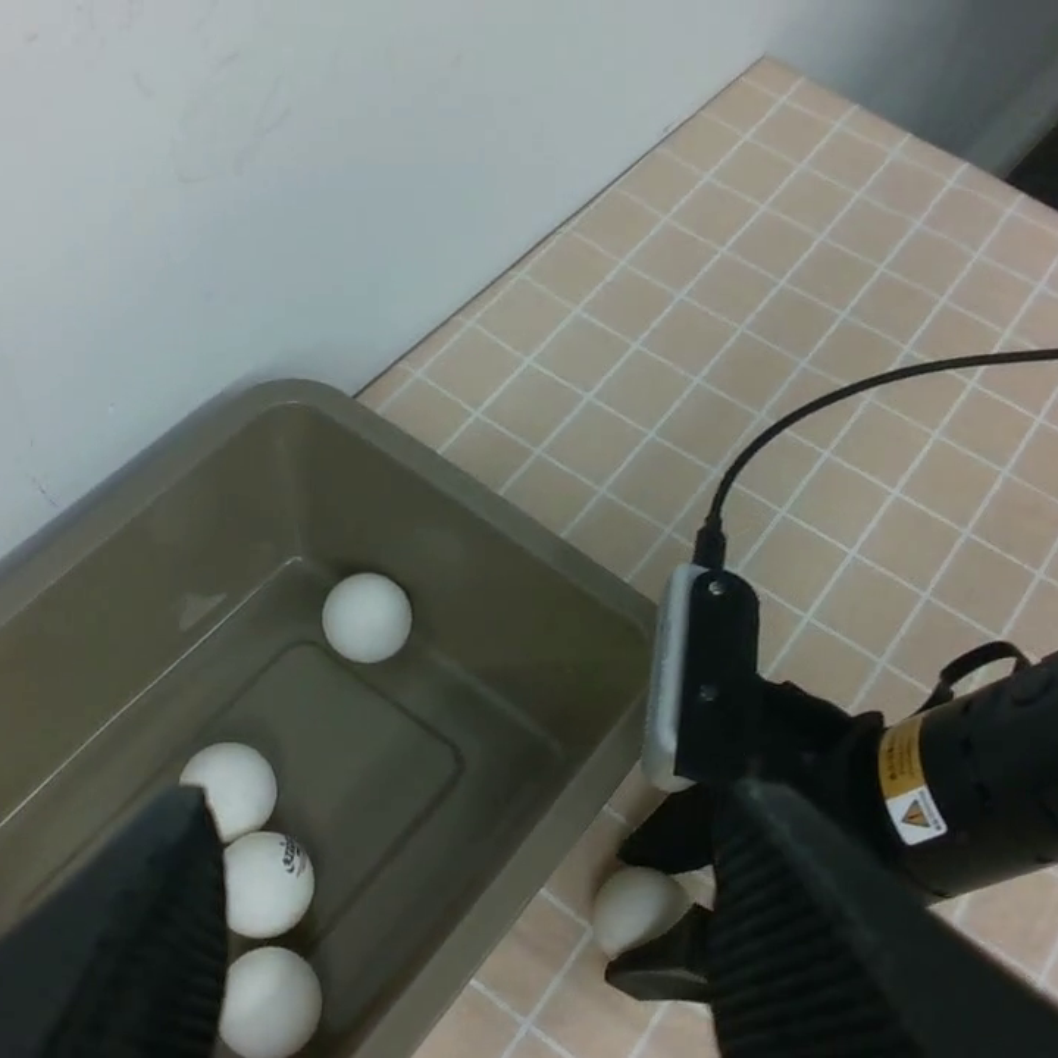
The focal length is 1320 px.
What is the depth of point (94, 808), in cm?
55.2
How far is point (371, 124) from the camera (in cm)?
54.8
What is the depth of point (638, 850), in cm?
53.4
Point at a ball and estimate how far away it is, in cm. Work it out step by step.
Pixel: (369, 607)
Endpoints: (335, 650), (399, 586)
Size in pixels = √((399 − 335)² + (650 − 586)²) = 91 px
Actual size ≈ 3.9 cm
Depth = focal length × actual size ÷ size in pixels = 1320 × 3.9 ÷ 91 = 56.6 cm
